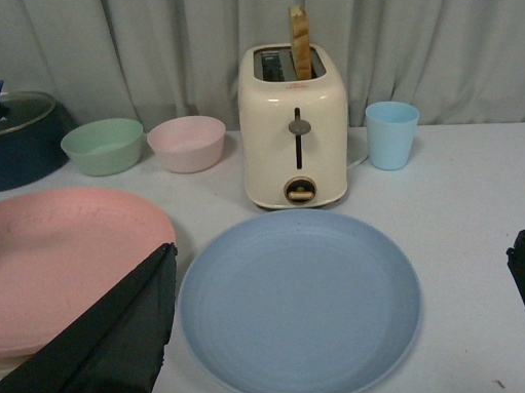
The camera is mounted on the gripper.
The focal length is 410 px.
forward distance from the jaw tips along the approach axis to the toaster	13.1 in.
pre-approach TCP alignment for the blue plate @ <300, 300>	Left: 0.1 in, down: 9.9 in.
L/R offset from the gripper to the toaster	Left: 0.3 in.
